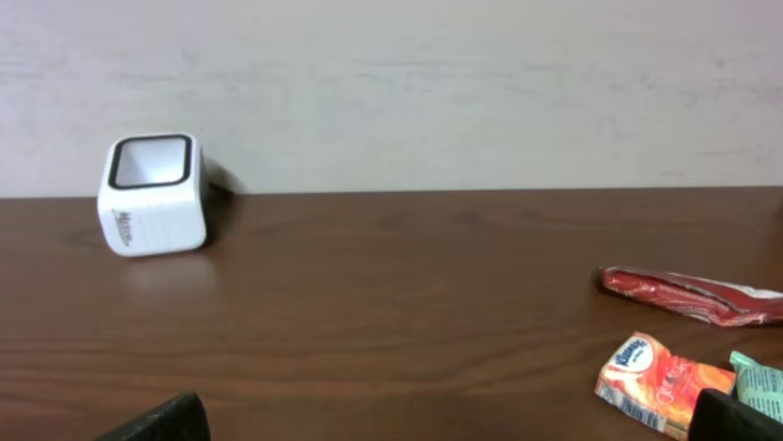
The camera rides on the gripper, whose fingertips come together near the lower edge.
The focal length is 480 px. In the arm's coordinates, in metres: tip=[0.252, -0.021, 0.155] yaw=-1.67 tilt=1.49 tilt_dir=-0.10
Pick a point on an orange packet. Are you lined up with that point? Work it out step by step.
Orange packet: at (648, 385)
Spot straight below the gripper: below the image
Error right in the image ≈ 0.128 m
Error up in the image ≈ 0.164 m
Image right, in the arm's axes = (cos(yaw), sin(yaw)) = (cos(-1.67), sin(-1.67)) = (-0.099, -0.995)
Image up, in the arm's axes = (-sin(yaw), cos(yaw)) = (0.995, -0.099)
Move = error right · image right + error up · image up = 0.128 · (-0.099, -0.995) + 0.164 · (0.995, -0.099) = (0.151, -0.144) m
Goal = tip + move = (0.252, -0.021) + (0.151, -0.144) = (0.403, -0.165) m
Distance to move = √(0.151² + (-0.144)²) = 0.209 m
Lined up (within 0.02 m)? 0.209 ≥ 0.02, so no
